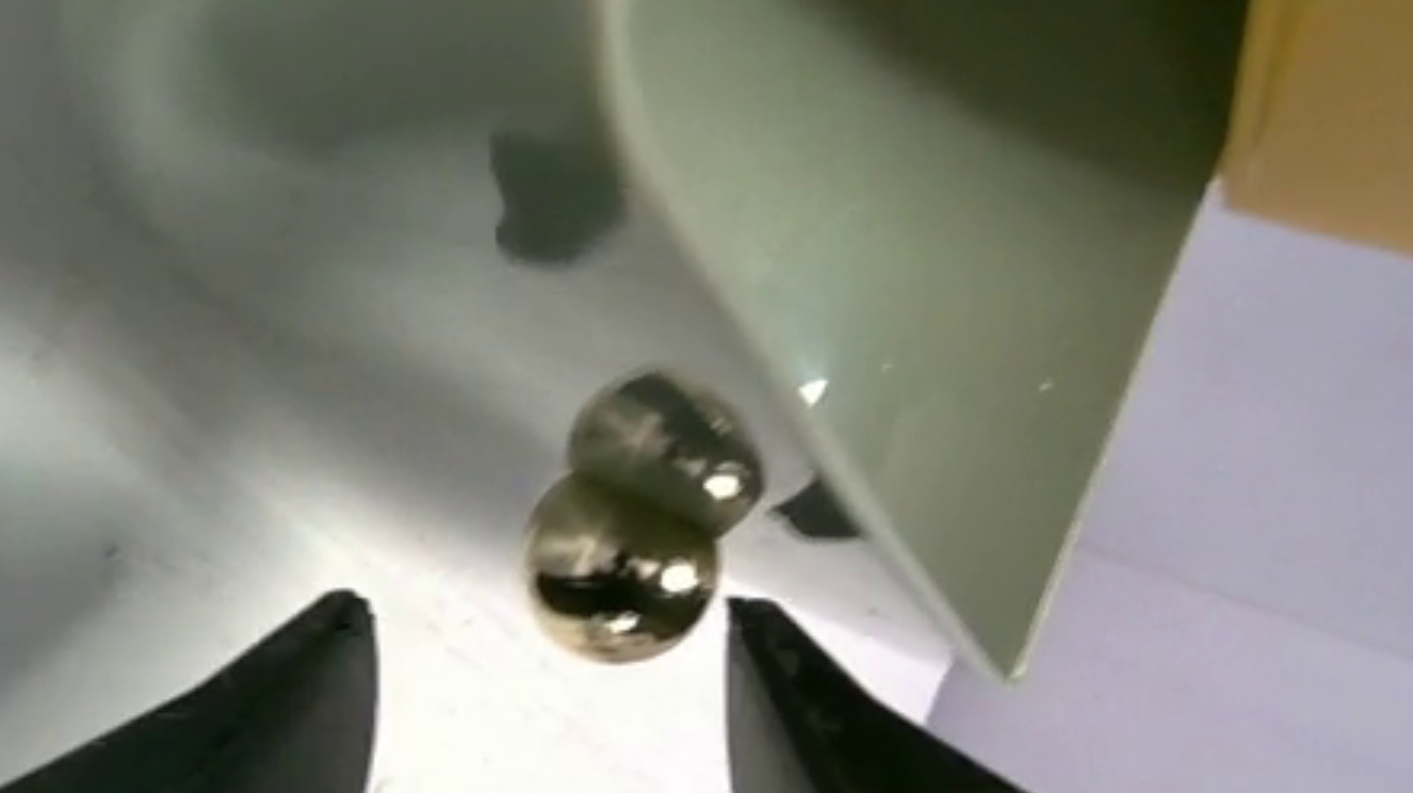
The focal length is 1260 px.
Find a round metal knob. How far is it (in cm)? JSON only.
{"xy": [621, 573], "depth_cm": 14.0}
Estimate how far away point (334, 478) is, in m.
0.188
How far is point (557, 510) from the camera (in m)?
0.143
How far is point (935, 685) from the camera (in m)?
0.784
